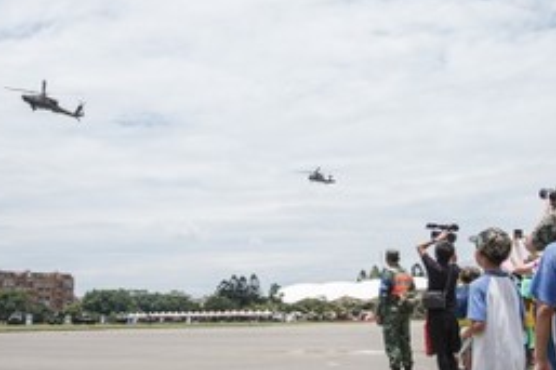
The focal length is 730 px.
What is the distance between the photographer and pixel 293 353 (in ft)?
62.7

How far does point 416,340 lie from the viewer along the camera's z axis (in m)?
27.7

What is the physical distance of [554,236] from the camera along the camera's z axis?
5.63 metres

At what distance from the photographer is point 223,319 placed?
78990 millimetres

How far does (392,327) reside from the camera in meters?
11.7

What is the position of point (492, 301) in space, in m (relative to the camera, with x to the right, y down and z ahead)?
(1.56, 0.85, 5.12)

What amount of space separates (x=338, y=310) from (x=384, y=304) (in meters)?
60.5

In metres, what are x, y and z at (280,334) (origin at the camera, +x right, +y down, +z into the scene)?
(0.20, 6.66, 32.68)

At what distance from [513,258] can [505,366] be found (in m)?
3.89

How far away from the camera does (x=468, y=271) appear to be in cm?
1138

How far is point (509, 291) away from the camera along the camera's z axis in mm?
5204

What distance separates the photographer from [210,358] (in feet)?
60.1

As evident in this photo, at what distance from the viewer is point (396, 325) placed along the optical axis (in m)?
11.6

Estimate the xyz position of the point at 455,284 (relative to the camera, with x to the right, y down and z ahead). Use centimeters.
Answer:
(265, 149, 1056)
